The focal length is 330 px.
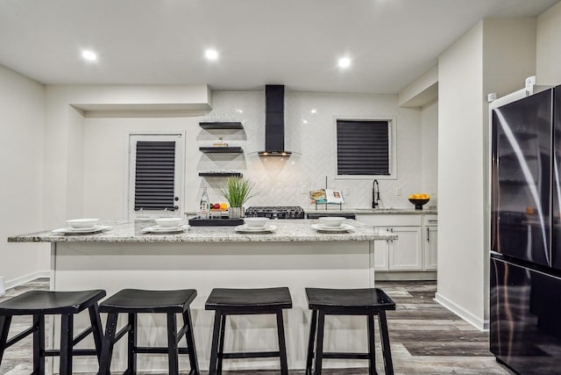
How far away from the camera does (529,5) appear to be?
8.82ft

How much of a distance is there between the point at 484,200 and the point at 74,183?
5.10 metres

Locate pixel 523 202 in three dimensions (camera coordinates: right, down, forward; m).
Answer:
(1.43, 0.09, 1.94)

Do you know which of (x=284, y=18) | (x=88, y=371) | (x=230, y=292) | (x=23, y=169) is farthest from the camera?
(x=23, y=169)

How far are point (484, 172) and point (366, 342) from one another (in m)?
1.79

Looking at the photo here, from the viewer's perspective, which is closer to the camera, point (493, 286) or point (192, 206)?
point (493, 286)

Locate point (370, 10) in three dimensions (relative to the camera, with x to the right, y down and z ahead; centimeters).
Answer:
(74, -146, 272)

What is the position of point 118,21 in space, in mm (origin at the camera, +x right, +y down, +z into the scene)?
(-1416, -1451, 2891)

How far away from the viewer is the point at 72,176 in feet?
15.5

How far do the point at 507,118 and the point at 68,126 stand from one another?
508 centimetres

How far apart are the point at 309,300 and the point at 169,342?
714mm

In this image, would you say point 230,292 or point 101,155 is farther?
point 101,155

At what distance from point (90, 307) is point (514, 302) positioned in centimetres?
249

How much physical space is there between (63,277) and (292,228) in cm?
147

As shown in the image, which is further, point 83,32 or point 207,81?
point 207,81

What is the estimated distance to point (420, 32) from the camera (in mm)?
3088

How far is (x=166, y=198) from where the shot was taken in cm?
494

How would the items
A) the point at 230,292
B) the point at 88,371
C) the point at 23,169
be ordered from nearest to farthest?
the point at 230,292, the point at 88,371, the point at 23,169

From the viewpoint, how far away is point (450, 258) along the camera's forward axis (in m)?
3.34

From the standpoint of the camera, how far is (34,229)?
4438 mm

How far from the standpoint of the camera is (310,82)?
453cm

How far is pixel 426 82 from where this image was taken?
4121 mm

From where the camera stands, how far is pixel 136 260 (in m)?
2.07
